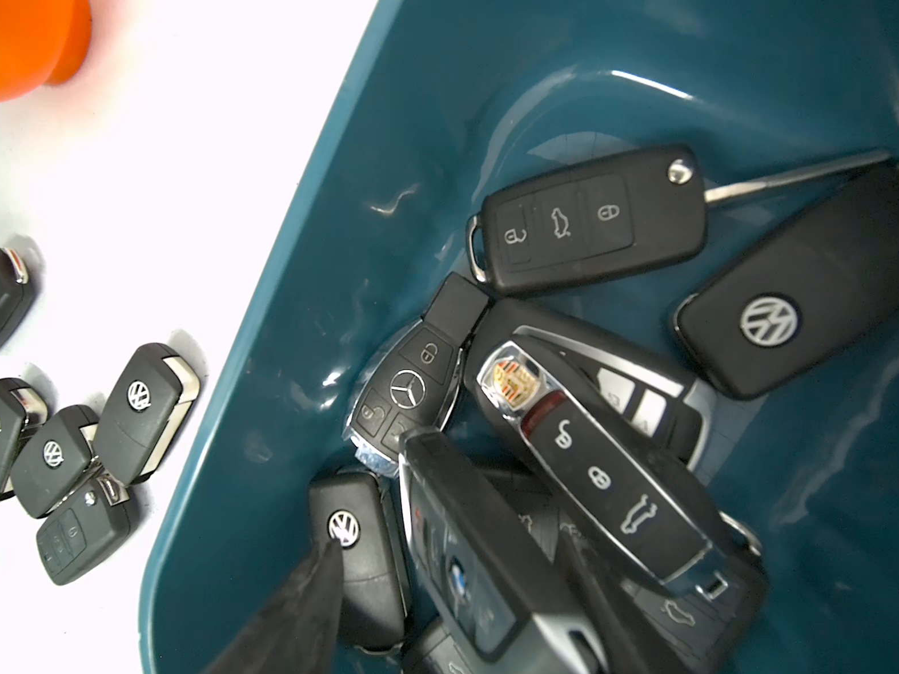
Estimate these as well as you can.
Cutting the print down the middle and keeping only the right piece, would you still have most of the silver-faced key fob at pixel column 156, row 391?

No

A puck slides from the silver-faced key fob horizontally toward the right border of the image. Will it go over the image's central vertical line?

Yes

